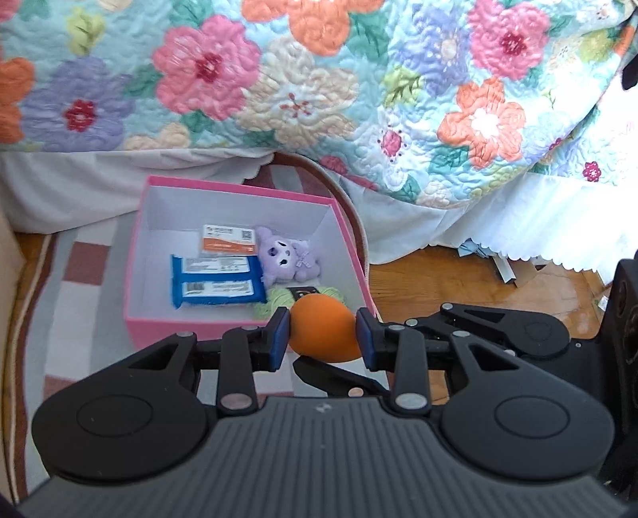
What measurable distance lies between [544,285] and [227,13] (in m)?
1.327

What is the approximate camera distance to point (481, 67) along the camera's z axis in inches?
14.20

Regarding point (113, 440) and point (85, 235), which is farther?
point (85, 235)

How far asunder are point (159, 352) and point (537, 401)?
0.355 ft

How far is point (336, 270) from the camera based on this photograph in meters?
0.447

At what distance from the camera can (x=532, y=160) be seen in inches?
16.12

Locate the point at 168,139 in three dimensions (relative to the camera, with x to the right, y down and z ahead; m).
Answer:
(-0.224, -0.156, 0.373)

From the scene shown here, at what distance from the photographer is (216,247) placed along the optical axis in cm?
40.8

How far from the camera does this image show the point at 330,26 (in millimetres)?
264

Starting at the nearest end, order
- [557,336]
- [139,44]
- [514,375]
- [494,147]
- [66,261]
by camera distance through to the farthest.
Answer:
[514,375] < [557,336] < [139,44] < [66,261] < [494,147]

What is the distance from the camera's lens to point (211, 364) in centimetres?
9.0

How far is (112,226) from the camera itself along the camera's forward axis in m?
0.379

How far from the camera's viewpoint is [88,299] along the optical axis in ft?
0.991

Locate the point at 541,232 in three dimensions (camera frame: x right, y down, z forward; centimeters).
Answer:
(49.5, -3.2, 53.8)

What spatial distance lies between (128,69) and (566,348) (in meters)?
0.500

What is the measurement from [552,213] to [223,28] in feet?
2.298

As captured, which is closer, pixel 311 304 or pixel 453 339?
pixel 453 339

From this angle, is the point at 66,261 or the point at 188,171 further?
the point at 188,171

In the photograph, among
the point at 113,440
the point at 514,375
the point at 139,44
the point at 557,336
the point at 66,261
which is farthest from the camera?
the point at 66,261

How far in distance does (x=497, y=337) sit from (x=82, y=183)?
0.496 metres

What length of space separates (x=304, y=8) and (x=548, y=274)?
1.379m

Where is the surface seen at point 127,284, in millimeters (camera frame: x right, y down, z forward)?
(-189, 37, 244)

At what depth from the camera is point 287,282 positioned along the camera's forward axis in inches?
17.88
